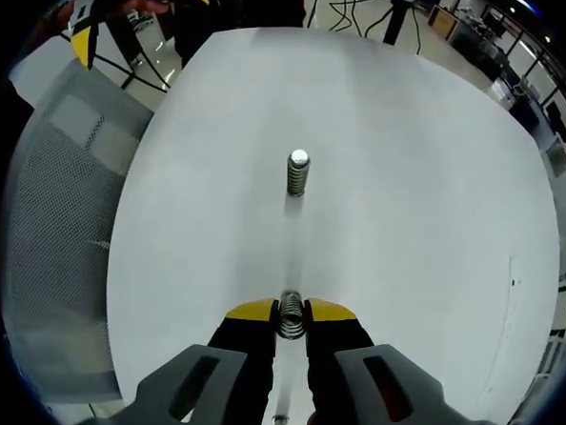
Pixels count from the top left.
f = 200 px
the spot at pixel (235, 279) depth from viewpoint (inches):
6.5
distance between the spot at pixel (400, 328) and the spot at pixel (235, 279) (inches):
6.5
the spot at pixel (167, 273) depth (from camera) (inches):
6.5
